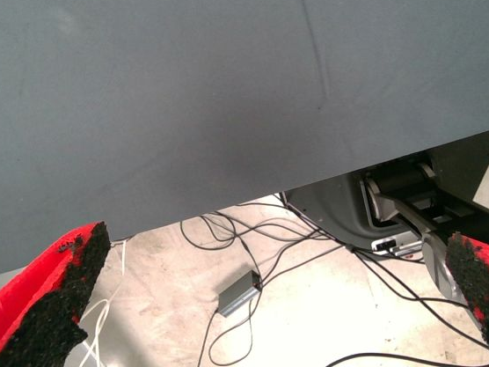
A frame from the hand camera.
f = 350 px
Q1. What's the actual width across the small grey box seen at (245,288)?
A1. roughly 9.9 cm

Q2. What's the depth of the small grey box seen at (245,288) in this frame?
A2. roughly 160.3 cm

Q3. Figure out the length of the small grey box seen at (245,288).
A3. roughly 26.8 cm

